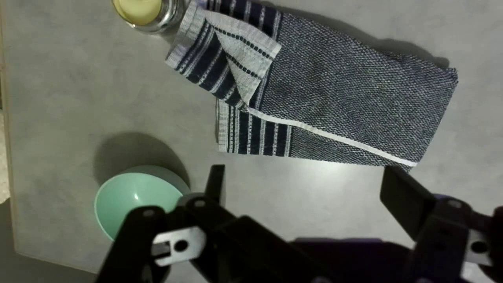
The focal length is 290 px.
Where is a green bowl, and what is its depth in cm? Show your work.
Position in the image: (133, 200)
Opposite edges: (95, 217), (177, 175)
Span in the image = sqrt((177 - 95)^2 + (217 - 175)^2) = 92 px
Actual span ≈ 14.8 cm
Depth = focal length * actual span / span in the image = 290 * 14.8 / 92 = 46.7 cm
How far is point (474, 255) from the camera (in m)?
0.115
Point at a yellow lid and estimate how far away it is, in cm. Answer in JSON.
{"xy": [145, 12], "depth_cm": 33.1}
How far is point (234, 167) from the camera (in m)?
0.478
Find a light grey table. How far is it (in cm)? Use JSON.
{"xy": [59, 98], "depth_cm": 45.3}
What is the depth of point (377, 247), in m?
0.094
